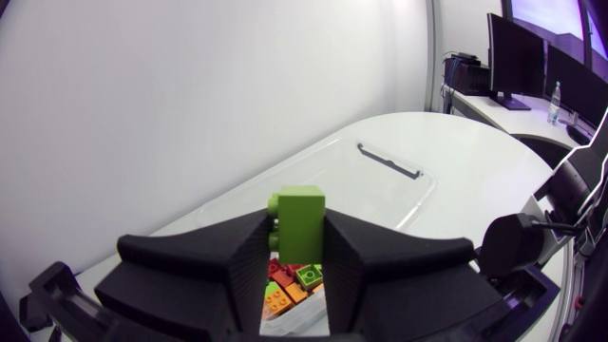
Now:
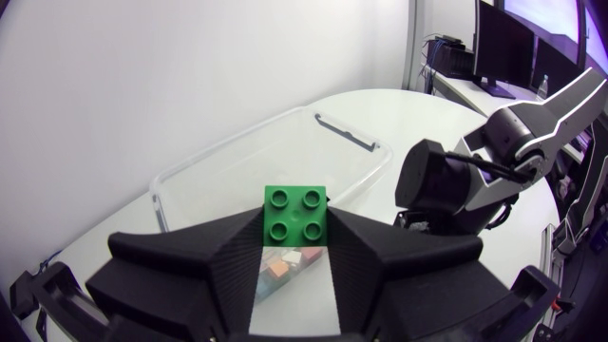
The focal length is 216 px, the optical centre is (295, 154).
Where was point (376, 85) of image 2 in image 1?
[399, 107]
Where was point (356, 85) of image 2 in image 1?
[380, 109]
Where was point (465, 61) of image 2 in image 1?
[481, 77]
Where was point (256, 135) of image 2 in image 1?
[301, 166]
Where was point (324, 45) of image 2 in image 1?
[350, 70]
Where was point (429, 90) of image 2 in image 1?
[448, 109]
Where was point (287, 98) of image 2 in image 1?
[316, 125]
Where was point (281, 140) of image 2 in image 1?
[325, 170]
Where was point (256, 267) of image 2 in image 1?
on the gripper
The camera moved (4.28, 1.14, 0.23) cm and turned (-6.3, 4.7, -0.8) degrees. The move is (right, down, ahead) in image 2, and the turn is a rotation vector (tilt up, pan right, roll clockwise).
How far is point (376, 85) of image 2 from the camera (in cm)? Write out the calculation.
Match in image 1: (399, 107)
Lens distortion: too large to triangulate
Depth ≈ 109.5 cm
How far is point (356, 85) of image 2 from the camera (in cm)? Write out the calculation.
Match in image 1: (380, 109)
Lens distortion: too large to triangulate
Depth ≈ 96.2 cm
